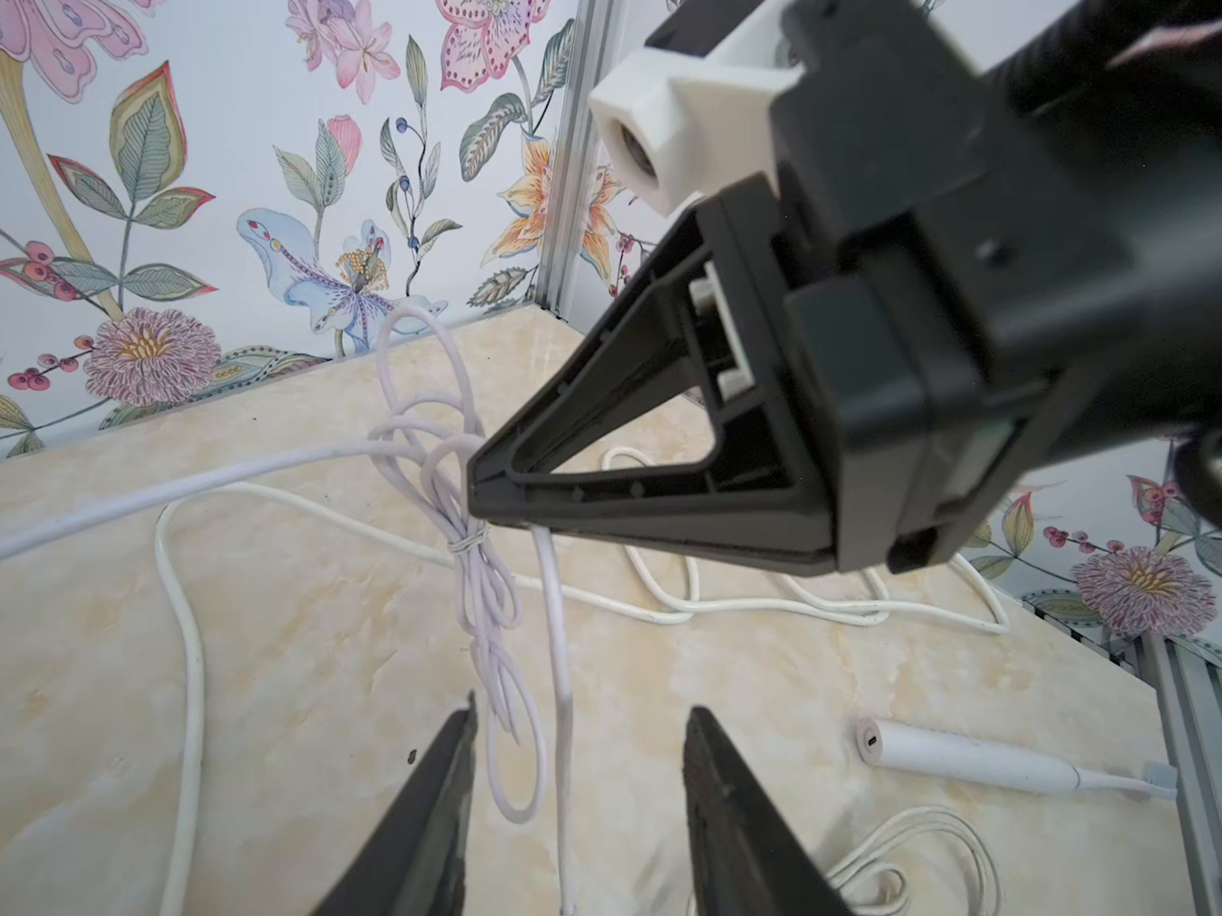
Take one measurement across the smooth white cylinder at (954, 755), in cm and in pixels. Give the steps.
Actual size ≈ 14.0 cm
Edge pixels: (855, 739), (1079, 775)
Size in pixels = √((1079 − 855)² + (775 − 739)²) = 227 px
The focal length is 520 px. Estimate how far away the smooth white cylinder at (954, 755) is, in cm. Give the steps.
Depth = focal length × actual size ÷ size in pixels = 520 × 14.0 ÷ 227 = 32.1 cm
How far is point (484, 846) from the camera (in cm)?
24.8
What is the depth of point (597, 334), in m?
0.103
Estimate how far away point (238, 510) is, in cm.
35.8
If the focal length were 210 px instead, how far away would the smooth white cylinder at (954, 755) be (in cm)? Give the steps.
Depth = focal length × actual size ÷ size in pixels = 210 × 14.0 ÷ 227 = 13.0 cm
